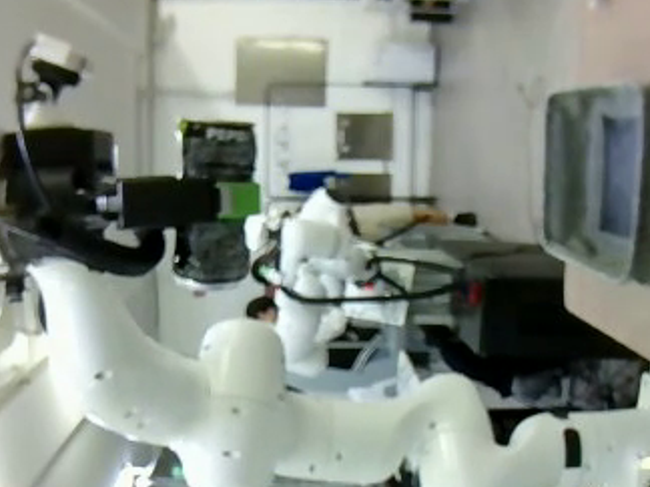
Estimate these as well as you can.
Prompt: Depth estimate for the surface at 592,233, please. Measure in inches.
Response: 39.0 inches

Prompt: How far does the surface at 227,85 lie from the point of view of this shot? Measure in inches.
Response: 255.3 inches

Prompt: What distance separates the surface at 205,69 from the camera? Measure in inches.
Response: 255.3 inches

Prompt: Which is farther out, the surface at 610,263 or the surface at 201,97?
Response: The surface at 201,97

